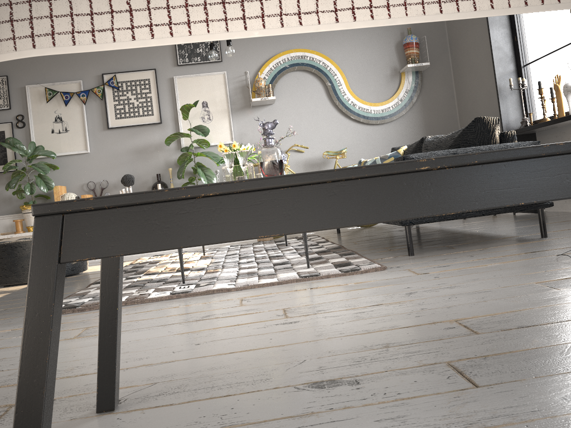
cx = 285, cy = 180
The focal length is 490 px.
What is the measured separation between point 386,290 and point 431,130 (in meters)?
3.99

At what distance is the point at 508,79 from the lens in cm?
473

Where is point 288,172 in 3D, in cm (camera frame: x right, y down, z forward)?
(3, -8, 530)

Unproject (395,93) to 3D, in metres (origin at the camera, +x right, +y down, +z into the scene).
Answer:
(1.26, -0.99, 5.63)

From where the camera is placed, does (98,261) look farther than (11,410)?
Yes

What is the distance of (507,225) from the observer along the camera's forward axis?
12.6 feet

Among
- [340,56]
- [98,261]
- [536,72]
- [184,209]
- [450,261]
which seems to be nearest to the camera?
[184,209]

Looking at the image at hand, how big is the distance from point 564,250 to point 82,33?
2530 mm

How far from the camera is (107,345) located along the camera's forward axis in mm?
1077

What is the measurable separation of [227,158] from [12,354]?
1.56m

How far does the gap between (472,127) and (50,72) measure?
4.40 meters

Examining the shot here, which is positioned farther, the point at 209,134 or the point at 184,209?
the point at 209,134

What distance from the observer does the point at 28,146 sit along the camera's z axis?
16.3 feet

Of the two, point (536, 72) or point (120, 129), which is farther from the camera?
point (120, 129)

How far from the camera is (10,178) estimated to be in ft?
17.2

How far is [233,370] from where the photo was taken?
4.15 ft

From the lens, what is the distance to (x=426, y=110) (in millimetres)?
5668

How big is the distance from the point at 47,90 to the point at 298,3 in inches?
212

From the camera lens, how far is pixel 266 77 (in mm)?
5494

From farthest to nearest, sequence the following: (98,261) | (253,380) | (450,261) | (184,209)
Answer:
(98,261) > (450,261) > (253,380) > (184,209)

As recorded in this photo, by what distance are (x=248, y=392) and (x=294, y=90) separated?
4.69 meters

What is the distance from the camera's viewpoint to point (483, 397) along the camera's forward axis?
94cm

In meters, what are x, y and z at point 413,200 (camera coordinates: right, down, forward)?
(0.20, 0.03, 0.77)
